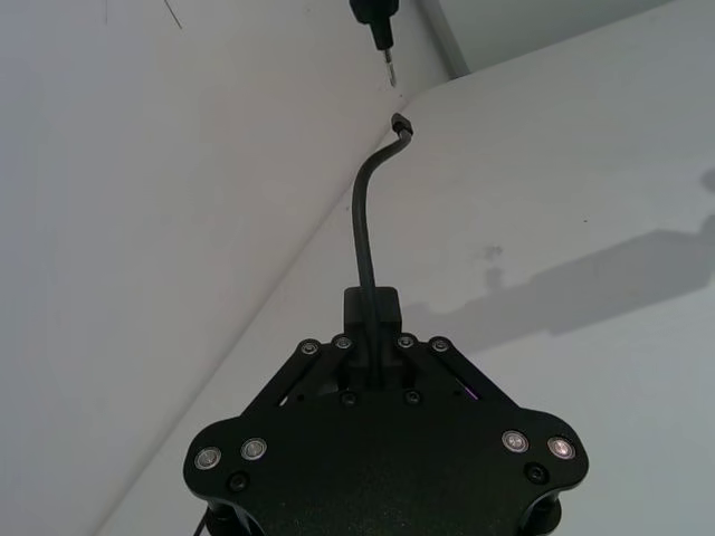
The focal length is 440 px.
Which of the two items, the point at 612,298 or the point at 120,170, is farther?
the point at 120,170

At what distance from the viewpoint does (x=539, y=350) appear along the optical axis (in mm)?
352

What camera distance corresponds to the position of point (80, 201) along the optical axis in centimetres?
44.1

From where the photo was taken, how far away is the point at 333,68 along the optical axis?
0.78 m

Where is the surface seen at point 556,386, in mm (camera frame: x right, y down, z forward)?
(148, 86, 322)

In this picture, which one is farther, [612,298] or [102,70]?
[102,70]

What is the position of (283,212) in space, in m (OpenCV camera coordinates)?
(-0.110, -0.086, 0.664)

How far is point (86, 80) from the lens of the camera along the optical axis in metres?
0.46

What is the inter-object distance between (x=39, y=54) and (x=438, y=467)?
0.53 meters

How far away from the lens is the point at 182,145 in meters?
0.54

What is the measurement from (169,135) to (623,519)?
55.8 centimetres

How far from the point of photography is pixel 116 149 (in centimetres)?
47.6

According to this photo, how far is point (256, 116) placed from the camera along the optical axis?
25.04 inches

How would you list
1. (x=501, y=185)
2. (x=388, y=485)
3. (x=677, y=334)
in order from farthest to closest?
(x=501, y=185) → (x=677, y=334) → (x=388, y=485)

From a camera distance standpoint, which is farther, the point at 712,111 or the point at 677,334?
the point at 712,111

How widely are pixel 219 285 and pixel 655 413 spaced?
472mm

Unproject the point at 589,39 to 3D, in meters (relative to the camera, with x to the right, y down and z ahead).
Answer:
(0.402, -0.398, 0.752)

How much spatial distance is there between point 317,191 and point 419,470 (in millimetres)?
654

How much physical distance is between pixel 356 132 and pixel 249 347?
0.47 m

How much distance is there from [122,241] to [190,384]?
0.18 m

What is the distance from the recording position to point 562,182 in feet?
1.62

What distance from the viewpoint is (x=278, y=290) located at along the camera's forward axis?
0.63m

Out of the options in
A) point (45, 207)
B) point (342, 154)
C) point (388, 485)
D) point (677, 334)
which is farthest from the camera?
point (342, 154)
